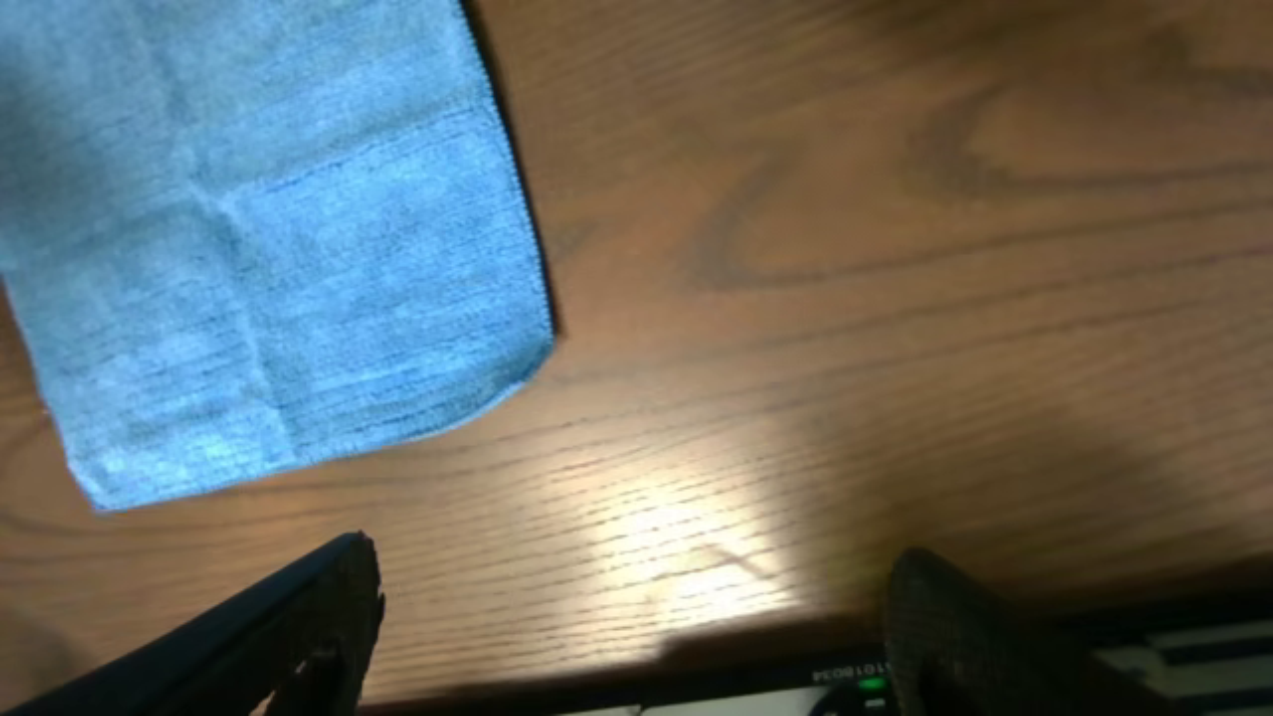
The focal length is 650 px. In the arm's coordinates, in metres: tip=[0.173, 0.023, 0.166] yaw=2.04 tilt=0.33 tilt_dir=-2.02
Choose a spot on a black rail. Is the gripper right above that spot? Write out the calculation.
Black rail: at (1186, 615)
Going straight down, the gripper lands at: (719, 367)
Error right in the picture ≈ 0.166 m
Error up in the picture ≈ -0.077 m
Picture right, in the arm's axes = (cos(yaw), sin(yaw)) = (cos(2.04), sin(2.04)) = (-0.452, 0.892)
Picture up, in the arm's axes = (-sin(yaw), cos(yaw)) = (-0.892, -0.452)
Move = error right × picture right + error up × picture up = 0.166 × (-0.452, 0.892) + (-0.077) × (-0.892, -0.452) = (-0.006, 0.183) m
Goal = tip + move = (0.173, 0.023) + (-0.006, 0.183) = (0.167, 0.206) m
Distance to move = √((-0.006)² + 0.183²) = 0.183 m
Lined up (within 0.02 m)? 0.183 ≥ 0.02, so no
